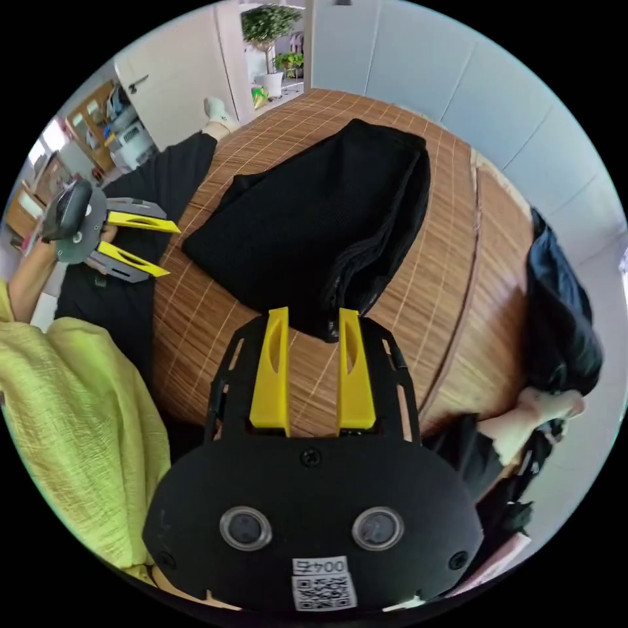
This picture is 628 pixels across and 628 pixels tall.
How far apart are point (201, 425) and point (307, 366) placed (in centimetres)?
25.2

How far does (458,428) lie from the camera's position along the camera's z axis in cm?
27.0

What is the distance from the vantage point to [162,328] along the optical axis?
1.030ft

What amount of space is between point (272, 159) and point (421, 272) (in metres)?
0.467

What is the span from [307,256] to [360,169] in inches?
9.71

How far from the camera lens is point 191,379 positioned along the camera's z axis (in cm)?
30.1

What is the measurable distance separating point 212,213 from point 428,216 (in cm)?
49.9

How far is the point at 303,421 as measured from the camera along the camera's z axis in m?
0.291

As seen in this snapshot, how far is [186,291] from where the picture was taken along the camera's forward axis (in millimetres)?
321

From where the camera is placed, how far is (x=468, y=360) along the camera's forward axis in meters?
0.305

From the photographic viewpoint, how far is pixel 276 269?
0.299 metres

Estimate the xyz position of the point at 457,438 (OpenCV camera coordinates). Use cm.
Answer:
(28.2, 23.8, 25.5)

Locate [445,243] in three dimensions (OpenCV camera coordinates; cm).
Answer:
(29.5, -17.7, 34.0)

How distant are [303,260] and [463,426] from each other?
456 mm

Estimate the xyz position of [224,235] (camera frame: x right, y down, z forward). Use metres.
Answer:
(-0.178, -0.162, 0.304)

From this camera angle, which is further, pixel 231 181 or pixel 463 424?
pixel 231 181

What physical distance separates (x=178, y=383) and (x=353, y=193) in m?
0.517

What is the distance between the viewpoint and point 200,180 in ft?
1.178

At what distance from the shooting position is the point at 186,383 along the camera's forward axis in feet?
0.985
